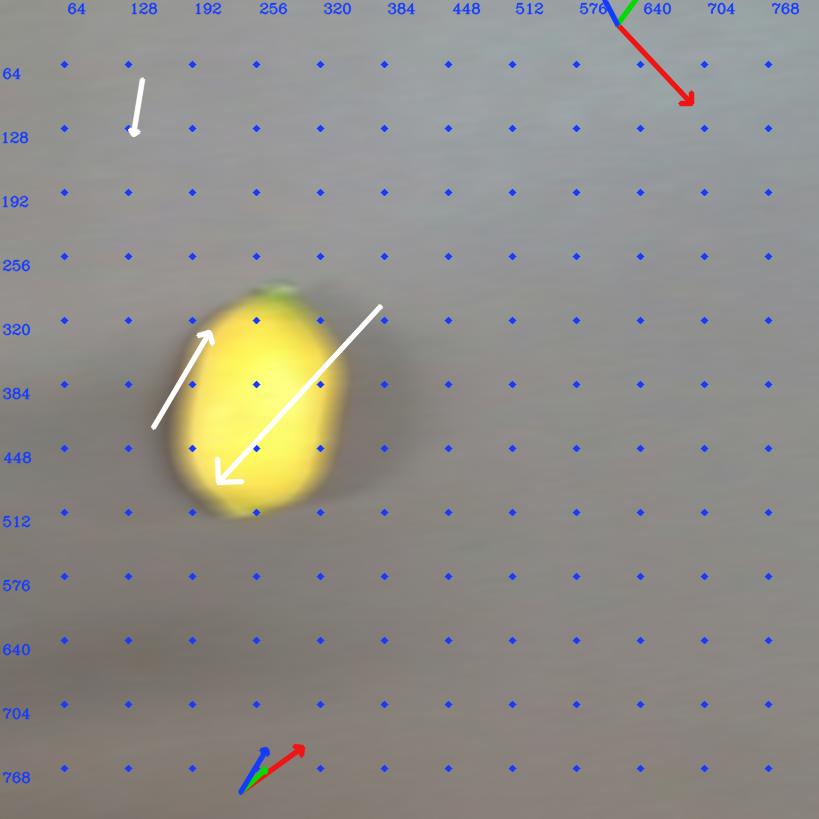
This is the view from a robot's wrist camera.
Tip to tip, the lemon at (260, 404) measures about 9.1 cm.
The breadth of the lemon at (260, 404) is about 5.9 cm.
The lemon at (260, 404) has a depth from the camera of 51.7 cm.
